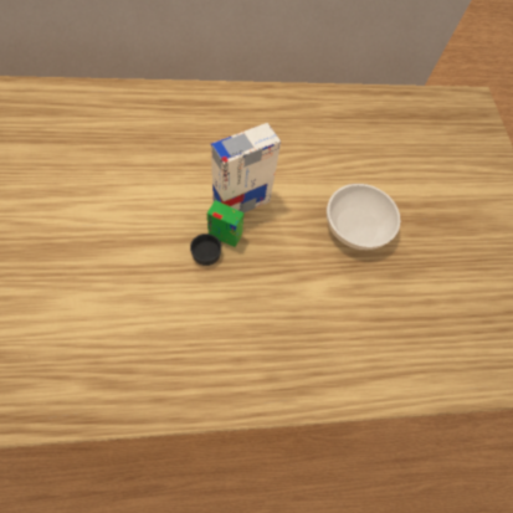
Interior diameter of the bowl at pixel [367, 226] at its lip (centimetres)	9.8
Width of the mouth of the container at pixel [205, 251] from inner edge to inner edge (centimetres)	3.8
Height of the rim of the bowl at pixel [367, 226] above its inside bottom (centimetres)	2.9
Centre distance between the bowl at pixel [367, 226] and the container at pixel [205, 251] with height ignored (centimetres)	22.4
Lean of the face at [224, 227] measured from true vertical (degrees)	1
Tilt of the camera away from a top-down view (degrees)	28
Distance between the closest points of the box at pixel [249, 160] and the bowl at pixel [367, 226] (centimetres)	8.1
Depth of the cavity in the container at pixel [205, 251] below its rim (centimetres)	1.4
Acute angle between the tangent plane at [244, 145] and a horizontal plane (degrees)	0
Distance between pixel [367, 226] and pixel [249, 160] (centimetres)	21.0
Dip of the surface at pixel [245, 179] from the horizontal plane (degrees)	90
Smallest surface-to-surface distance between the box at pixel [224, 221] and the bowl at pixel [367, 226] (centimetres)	11.8
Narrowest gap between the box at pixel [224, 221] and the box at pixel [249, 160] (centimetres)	0.7
